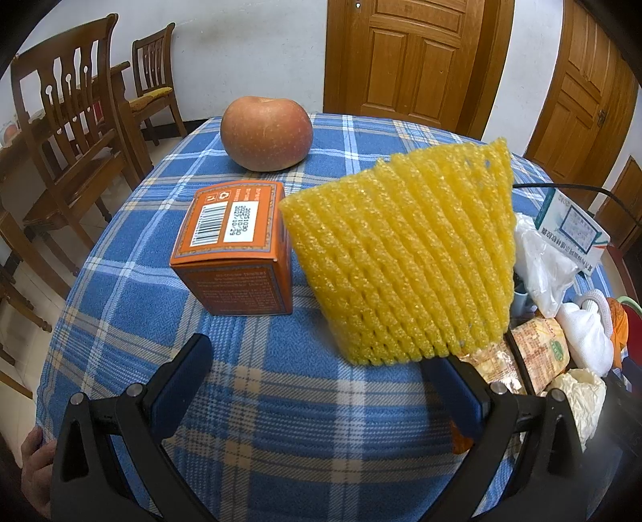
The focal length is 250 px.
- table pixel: (241,422)
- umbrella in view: NO
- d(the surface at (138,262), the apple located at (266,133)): 13 cm
